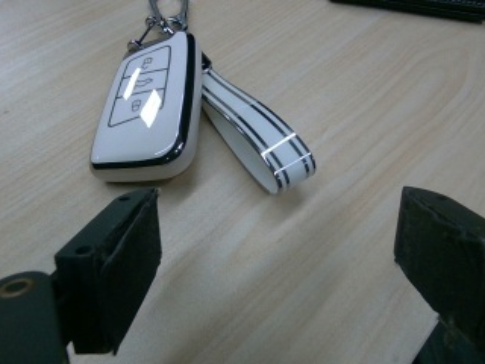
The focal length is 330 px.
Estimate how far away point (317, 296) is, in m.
0.116
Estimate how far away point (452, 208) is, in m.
0.079
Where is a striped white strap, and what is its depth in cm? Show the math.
Position in the image: (261, 132)
Edges: (228, 144), (269, 108)
Size in the image = sqrt((269 - 228)^2 + (144 - 108)^2) = 55 px
True size ≈ 2.2 cm
Distance from the camera = focal length * true size / size in the image = 330 * 2.2 / 55 = 13.2 cm
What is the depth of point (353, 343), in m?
0.110
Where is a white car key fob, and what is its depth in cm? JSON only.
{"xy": [147, 106], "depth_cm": 12.3}
